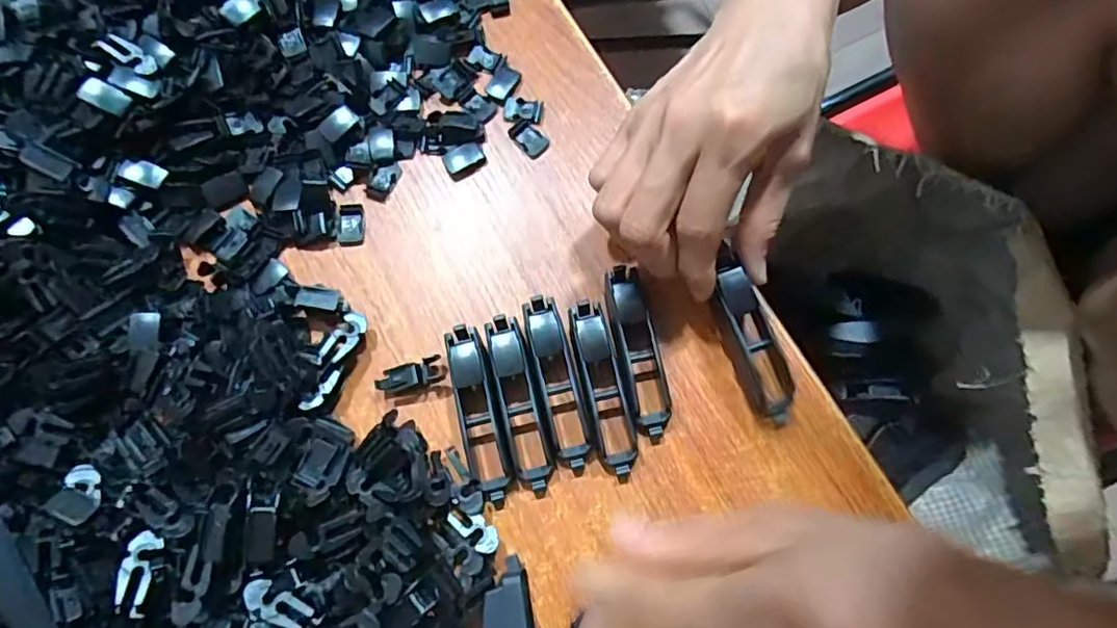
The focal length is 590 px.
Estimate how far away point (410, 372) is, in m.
0.259
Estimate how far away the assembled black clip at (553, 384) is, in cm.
26.0
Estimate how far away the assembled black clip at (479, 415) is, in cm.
25.5
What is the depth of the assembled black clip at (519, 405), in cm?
25.6
